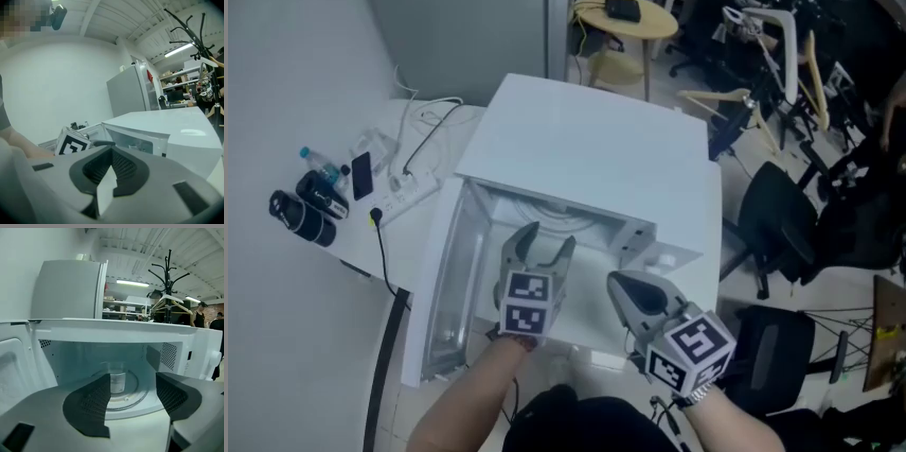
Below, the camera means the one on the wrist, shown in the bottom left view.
depth at the turntable located at x=137, y=396: 8.0 inches
viewer distance to the surface at x=144, y=276: 94.2 inches
estimated 3D distance, the surface at x=152, y=278 to the turntable located at x=137, y=396: 145.8 inches
farther from lens, the surface at x=123, y=344 or the surface at x=95, y=338: The surface at x=123, y=344
the surface at x=141, y=397/the surface at x=73, y=291 farther from lens: The surface at x=73, y=291
the surface at x=62, y=302 distance from lens: 20.4 inches
distance camera to the surface at x=152, y=278: 94.9 inches
